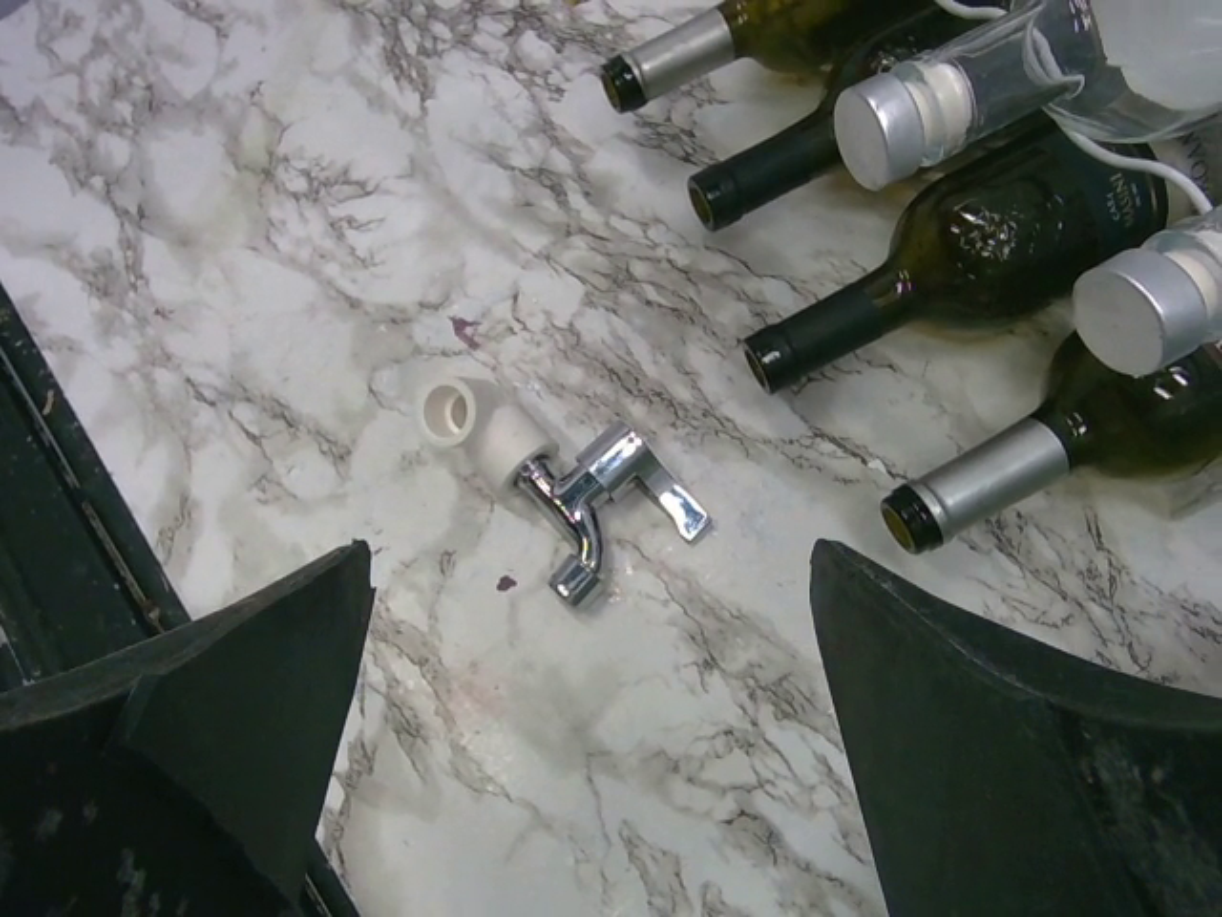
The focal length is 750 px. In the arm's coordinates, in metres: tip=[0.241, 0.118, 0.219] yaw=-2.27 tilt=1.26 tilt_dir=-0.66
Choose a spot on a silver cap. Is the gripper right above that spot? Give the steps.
Silver cap: pixel (1138, 306)
Spot straight below the gripper: (674, 677)
Gap right in the picture ~ 0.138 m
Gap up in the picture ~ 0.072 m
Picture right, in the arm's axes = (cos(yaw), sin(yaw)) = (cos(-2.27), sin(-2.27)) = (-0.644, -0.765)
Picture up, in the arm's axes = (-sin(yaw), cos(yaw)) = (0.765, -0.644)
Move = gap right * picture right + gap up * picture up = 0.138 * (-0.644, -0.765) + 0.072 * (0.765, -0.644) = (-0.034, -0.152) m
Target = tip + move = (0.241, 0.118) + (-0.034, -0.152) = (0.207, -0.034) m
Distance to move = sqrt((-0.034)**2 + (-0.152)**2) = 0.156 m
Lined up (within 0.02 m)? 0.156 >= 0.02, so no
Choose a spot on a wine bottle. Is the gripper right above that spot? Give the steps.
Wine bottle: pixel (999, 237)
Spot straight below the gripper: (674, 677)
Gap right in the picture ~ 0.150 m
Gap up in the picture ~ 0.165 m
Picture right, in the arm's axes = (cos(yaw), sin(yaw)) = (cos(-2.27), sin(-2.27)) = (-0.644, -0.765)
Picture up, in the arm's axes = (-sin(yaw), cos(yaw)) = (0.765, -0.644)
Move = gap right * picture right + gap up * picture up = 0.150 * (-0.644, -0.765) + 0.165 * (0.765, -0.644) = (0.030, -0.221) m
Target = tip + move = (0.241, 0.118) + (0.030, -0.221) = (0.271, -0.103) m
Distance to move = sqrt(0.030**2 + (-0.221)**2) = 0.223 m
Lined up (within 0.02 m)? 0.223 >= 0.02, so no
